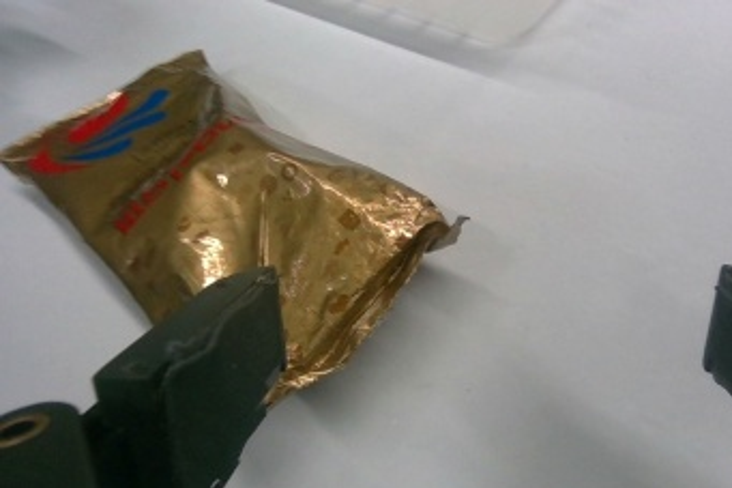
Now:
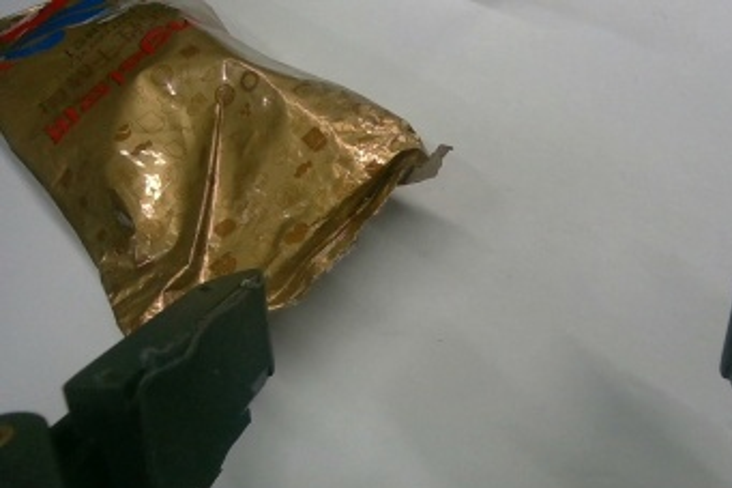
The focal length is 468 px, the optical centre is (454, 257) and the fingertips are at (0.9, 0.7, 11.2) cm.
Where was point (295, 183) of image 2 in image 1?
[335, 260]
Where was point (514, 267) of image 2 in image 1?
[530, 319]
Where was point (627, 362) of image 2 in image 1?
[635, 401]
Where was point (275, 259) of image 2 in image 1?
[322, 327]
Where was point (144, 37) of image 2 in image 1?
[196, 138]
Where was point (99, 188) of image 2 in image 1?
[165, 273]
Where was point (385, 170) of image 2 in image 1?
[412, 242]
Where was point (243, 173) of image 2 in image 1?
[289, 252]
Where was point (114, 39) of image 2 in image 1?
[176, 146]
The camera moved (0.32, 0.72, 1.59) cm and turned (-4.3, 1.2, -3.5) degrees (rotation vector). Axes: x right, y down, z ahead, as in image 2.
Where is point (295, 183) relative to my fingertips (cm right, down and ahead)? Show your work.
In image 1: (335, 260)
Lens distortion: small
Without the rotation = (335, 260) rotated by (4.3, -1.2, 3.5) degrees = (325, 217)
Shift in y = 217 - 183 = 34 px
Pixels from centre = 217 - 257 = -40 px
Depth = (focal length × move down - pixels from centre × move ahead) / shift = (468 × 0.72 - (-40) × 1.59) / 34 = (336.96 - (-63.6)) / 34 = 400.56 / 34 = 11.8 cm
Right of the camera = (x - centre x) × depth / focal length = (295 - 454) × 11.8 / 468 = -4.0 cm
Down from the camera = (y - centre y) × depth / focal length = (183 - 257) × 11.8 / 468 = -1.9 cm
Offset = (right, down, depth) - fingertips = (-4.0, -1.9, 11.8) - (0.9, 0.7, 11.2) = (-4.9, -2.6, 0.6) cm
Between the fingers? no
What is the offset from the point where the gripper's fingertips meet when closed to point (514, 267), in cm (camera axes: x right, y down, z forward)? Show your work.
In image 1: (530, 319)
Lens distortion: small
Without the rotation = (530, 319) rotated by (4.3, -1.2, 3.5) degrees = (517, 288)
Shift in y = 288 - 267 = 21 px
Pixels from centre = 288 - 257 = 31 px
Depth = (focal length × move down - pixels from centre × move ahead) / shift = (468 × 0.72 - 31 × 1.59) / 21 = (336.96 - 49.29) / 21 = 287.67 / 21 = 13.7 cm
Right of the camera = (x - centre x) × depth / focal length = (514 - 454) × 13.7 / 468 = 1.8 cm
Down from the camera = (y - centre y) × depth / focal length = (267 - 257) × 13.7 / 468 = 0.3 cm
Offset = (right, down, depth) - fingertips = (1.8, 0.3, 13.7) - (0.9, 0.7, 11.2) = (0.9, -0.4, 2.5) cm
Between the fingers? no
